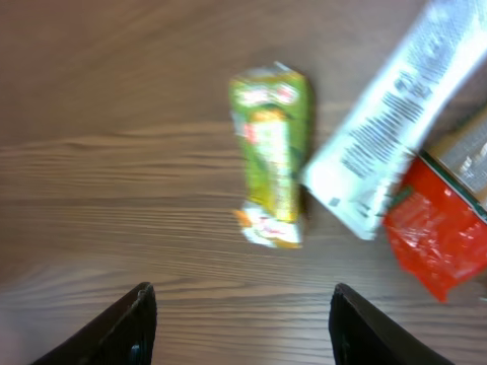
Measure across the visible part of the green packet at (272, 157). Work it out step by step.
Physical size ≈ 13.8 cm
Endpoints: (268, 67), (277, 247)
Size in the image = √((277 - 268)² + (247 - 67)²) = 180 px
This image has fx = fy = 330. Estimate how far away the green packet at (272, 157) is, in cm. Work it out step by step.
Distance from the camera = focal length × physical size / size in the image = 330 × 13.8 / 180 = 25.3 cm
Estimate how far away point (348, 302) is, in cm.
7.9
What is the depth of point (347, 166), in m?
0.237
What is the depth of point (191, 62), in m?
0.304
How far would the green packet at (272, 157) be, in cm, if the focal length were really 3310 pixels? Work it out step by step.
Distance from the camera = focal length × physical size / size in the image = 3310 × 13.8 / 180 = 253.8 cm
